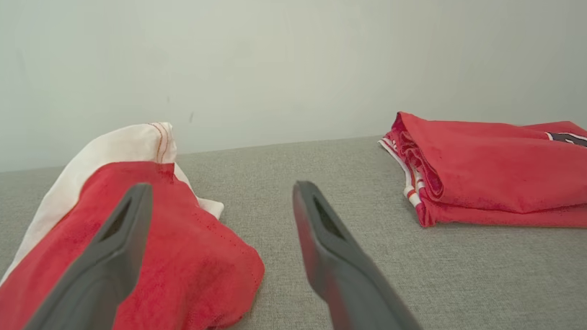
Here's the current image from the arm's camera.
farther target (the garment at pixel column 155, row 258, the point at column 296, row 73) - The point at column 296, row 73.
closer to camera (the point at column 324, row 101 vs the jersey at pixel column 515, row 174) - The jersey at pixel column 515, row 174.
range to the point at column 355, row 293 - 77 mm.
